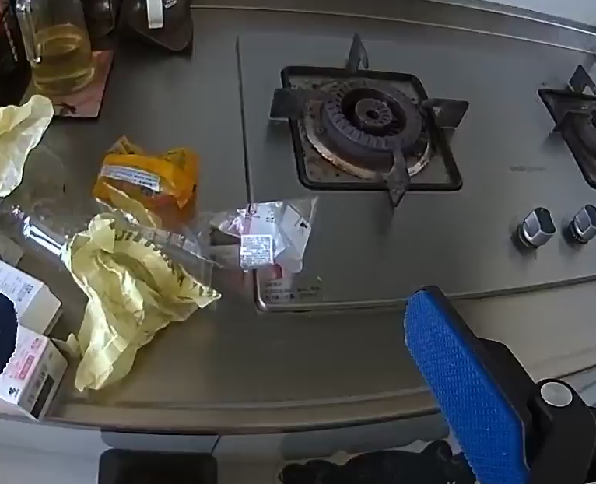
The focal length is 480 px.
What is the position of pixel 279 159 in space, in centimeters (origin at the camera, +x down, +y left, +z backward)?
(-8.6, 1.9, -49.6)

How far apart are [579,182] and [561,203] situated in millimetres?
64

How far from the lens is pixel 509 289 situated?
0.47 meters

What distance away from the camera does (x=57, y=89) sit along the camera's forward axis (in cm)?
48.7

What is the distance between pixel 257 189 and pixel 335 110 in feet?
0.44

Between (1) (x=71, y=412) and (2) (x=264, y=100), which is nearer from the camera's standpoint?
(1) (x=71, y=412)

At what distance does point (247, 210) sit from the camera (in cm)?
40.4

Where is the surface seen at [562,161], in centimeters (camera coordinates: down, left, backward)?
(-9.3, -37.2, -58.8)

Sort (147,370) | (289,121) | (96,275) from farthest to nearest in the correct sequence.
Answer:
(289,121) > (147,370) > (96,275)

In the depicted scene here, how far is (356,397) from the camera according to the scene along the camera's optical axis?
39.3 cm

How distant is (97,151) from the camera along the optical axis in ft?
1.54

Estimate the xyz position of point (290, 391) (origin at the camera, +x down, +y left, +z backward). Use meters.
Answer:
(0.124, 0.003, -0.385)

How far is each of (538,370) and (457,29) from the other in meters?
0.57

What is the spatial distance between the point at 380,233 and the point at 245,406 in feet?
0.69

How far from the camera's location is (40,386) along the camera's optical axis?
304 millimetres

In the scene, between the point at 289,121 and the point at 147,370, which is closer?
the point at 147,370

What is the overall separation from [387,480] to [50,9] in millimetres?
1212

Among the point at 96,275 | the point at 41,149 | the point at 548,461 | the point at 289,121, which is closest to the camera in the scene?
the point at 548,461

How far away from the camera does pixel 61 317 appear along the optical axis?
37.2 centimetres

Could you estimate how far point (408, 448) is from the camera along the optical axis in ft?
3.80

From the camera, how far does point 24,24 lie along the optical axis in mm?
392

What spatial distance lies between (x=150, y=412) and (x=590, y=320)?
46.7 cm

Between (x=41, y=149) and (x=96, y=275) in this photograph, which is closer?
(x=96, y=275)
